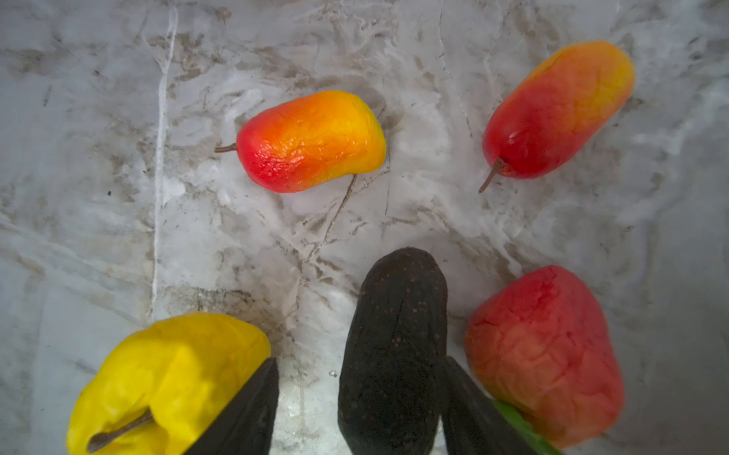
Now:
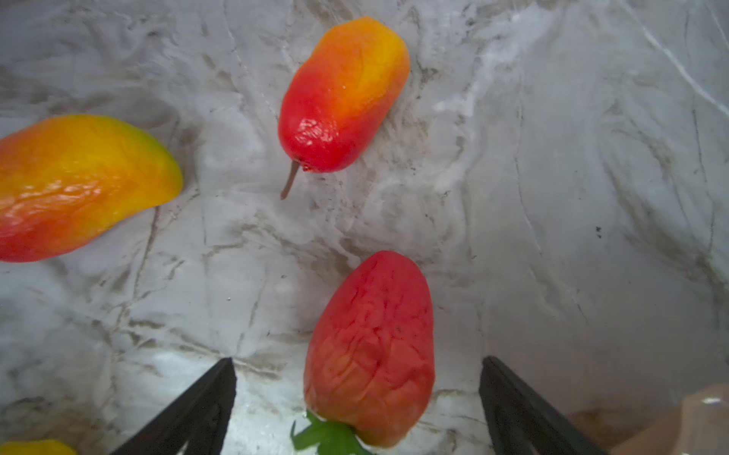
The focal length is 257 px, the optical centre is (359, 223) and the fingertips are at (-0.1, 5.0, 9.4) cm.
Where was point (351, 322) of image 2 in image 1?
[543, 319]
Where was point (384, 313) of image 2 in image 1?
[575, 322]
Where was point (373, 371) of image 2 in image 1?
[564, 369]
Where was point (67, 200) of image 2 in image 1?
[325, 153]
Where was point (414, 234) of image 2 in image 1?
[584, 260]
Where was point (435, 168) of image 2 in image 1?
[621, 200]
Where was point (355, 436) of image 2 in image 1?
[524, 421]
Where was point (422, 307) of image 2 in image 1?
[602, 331]
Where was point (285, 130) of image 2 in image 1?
[496, 133]
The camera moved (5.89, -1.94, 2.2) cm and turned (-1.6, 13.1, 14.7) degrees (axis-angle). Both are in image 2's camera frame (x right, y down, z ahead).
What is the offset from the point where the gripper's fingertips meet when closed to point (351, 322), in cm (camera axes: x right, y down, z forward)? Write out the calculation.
Match in image 1: (543, 319)
Lens distortion: small
Corrected for the turn = (543, 319) rotated by (1.6, -13.1, -14.7) degrees = (479, 263)
Disparity in x = 479 - 351 = 128 px
Pixels from centre = 479 - 359 = 120 px
Depth = (focal length · move right - pixels from centre · move ahead) / disparity = (257 · 5.89 - 120 · 2.2) / 128 = (1513.73 - 264) / 128 = 1249.73 / 128 = 9.8 cm
Right of the camera ≈ -0.3 cm
Down from the camera ≈ 3.5 cm
Offset = (right, down, depth) - fingertips = (-0.3, 3.5, 9.8) - (-0.1, 5.0, 9.4) = (-0.2, -1.5, 0.4) cm
Between the fingers? maybe
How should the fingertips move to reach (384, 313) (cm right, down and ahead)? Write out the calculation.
Match in image 1: (575, 322)
Lens distortion: small
Corrected for the turn = (575, 322) rotated by (1.6, -13.1, -14.7) degrees = (502, 258)
Disparity in x = 502 - 384 = 118 px
Pixels from centre = 502 - 359 = 143 px
Depth = (focal length · move right - pixels from centre · move ahead) / disparity = (257 · 5.89 - 143 · 2.2) / 118 = (1513.73 - 314.6) / 118 = 1199.13 / 118 = 10.2 cm
Right of the camera ≈ 1.0 cm
Down from the camera ≈ 3.3 cm
Offset = (right, down, depth) - fingertips = (1.0, 3.3, 10.2) - (-0.1, 5.0, 9.4) = (1.1, -1.7, 0.8) cm
Between the fingers? maybe
